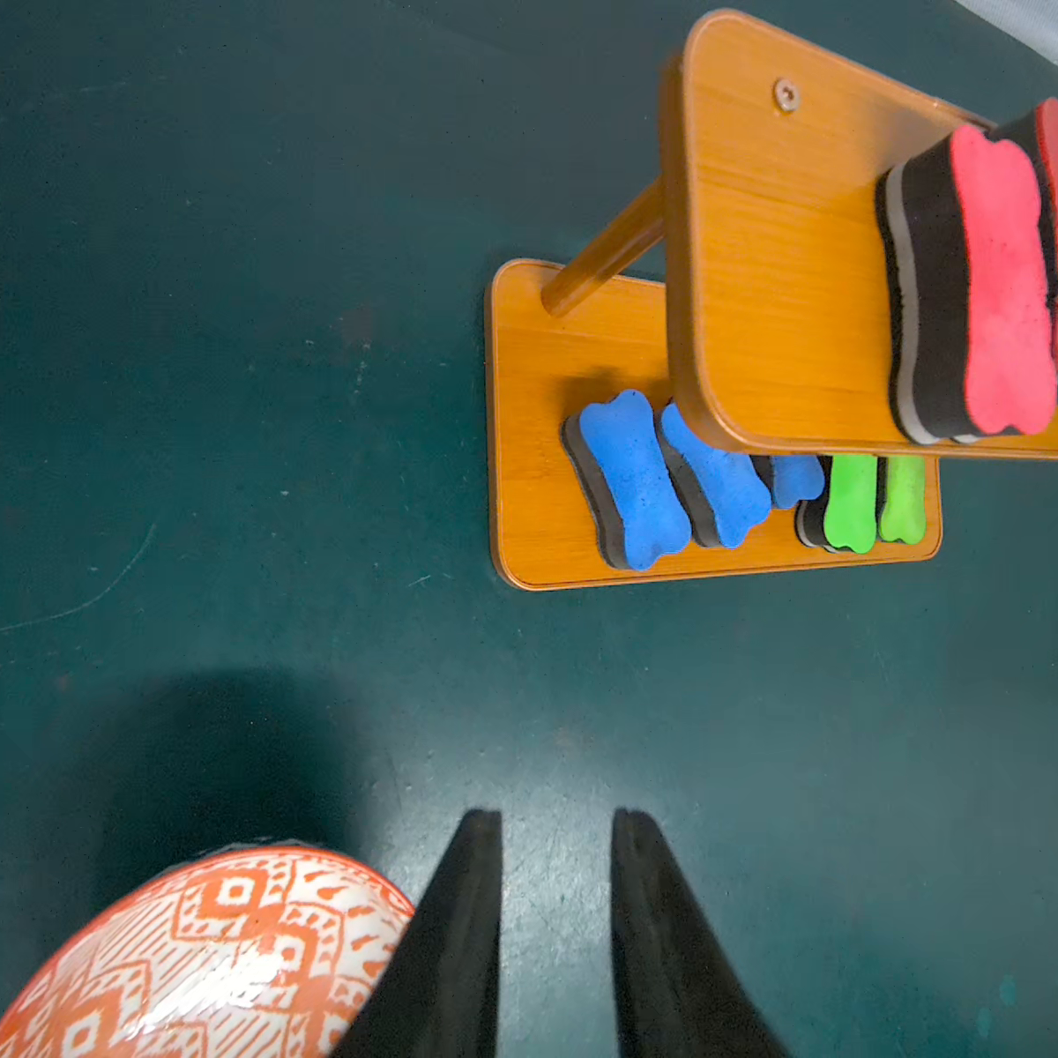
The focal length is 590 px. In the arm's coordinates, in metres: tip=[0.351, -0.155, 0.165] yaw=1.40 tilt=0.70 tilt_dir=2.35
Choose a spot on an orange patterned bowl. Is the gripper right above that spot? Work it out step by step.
Orange patterned bowl: pixel (218, 954)
Going straight down, the gripper lands at: (390, 683)
Offset right in the image: about -0.055 m
Offset up in the image: about -0.076 m
Image right, in the arm's axes = (cos(yaw), sin(yaw)) = (cos(1.40), sin(1.40)) = (0.170, 0.985)
Image up, in the arm's axes = (-sin(yaw), cos(yaw)) = (-0.985, 0.170)
Move = offset right * image right + offset up * image up = -0.055 * (0.170, 0.985) + (-0.076) * (-0.985, 0.170) = (0.066, -0.067) m
Target = tip + move = (0.351, -0.155) + (0.066, -0.067) = (0.417, -0.222) m
Distance to move = sqrt(0.066^2 + (-0.067)^2) = 0.094 m
Lined up (within 0.02 m)? 0.094 >= 0.02, so no
